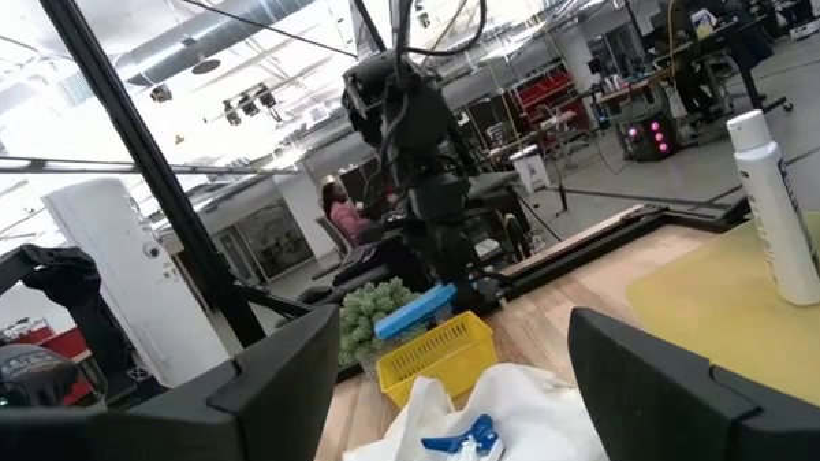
Which way the round cap located at (746, 127) moves to reach the sponge-filled small yellow basket located at (461, 357), left or right in the image: left.
The sideways direction that takes the gripper toward the white bottle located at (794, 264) is right.
Sliding the white bottle over to the sponge-filled small yellow basket located at (461, 357) would move it in the image in this vertical direction: down.
